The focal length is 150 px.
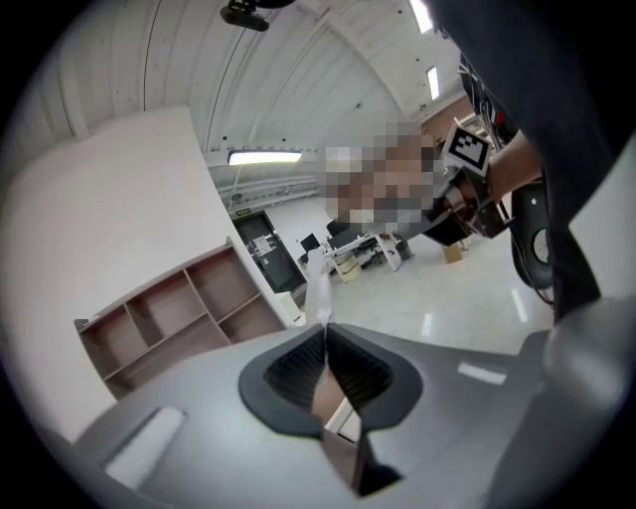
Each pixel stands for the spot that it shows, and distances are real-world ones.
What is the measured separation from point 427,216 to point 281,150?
88.77 inches

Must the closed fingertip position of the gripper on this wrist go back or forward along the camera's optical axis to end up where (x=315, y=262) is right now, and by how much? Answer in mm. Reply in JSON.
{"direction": "forward", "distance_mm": 30}

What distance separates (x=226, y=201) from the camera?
2.56 meters

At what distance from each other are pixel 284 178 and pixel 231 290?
3.00 meters

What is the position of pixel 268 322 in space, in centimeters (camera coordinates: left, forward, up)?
(30.0, 77.8, -39.4)

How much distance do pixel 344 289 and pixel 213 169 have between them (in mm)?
3106

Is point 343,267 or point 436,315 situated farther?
point 343,267

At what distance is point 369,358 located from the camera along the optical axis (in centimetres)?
6.4

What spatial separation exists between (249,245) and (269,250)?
0.51 m

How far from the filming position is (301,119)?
6.122 ft

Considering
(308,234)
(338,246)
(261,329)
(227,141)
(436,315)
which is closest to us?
(261,329)

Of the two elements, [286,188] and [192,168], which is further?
[286,188]

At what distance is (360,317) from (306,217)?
11.514 feet

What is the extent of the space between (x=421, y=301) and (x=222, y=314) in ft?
5.62

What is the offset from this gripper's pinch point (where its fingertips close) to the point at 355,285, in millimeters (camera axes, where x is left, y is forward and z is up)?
(-636, 2663, -564)

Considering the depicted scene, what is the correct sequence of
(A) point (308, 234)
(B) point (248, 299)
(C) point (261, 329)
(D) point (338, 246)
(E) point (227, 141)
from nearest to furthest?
(B) point (248, 299) → (C) point (261, 329) → (E) point (227, 141) → (D) point (338, 246) → (A) point (308, 234)

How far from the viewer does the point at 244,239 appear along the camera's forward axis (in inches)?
133.99

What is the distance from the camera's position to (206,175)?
786mm

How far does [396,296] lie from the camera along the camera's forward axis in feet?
5.60

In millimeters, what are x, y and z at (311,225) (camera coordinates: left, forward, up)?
(310, 4544, 882)

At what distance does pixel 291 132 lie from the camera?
204.5 centimetres

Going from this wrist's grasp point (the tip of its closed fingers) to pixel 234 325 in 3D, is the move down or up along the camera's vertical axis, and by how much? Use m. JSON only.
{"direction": "down", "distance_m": 0.320}

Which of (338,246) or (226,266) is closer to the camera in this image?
(226,266)

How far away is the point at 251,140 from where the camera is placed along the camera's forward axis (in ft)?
5.74

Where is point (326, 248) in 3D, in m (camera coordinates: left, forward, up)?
(-0.106, 3.220, 0.122)

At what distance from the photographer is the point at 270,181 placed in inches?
109.80

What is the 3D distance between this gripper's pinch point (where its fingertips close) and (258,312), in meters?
0.80
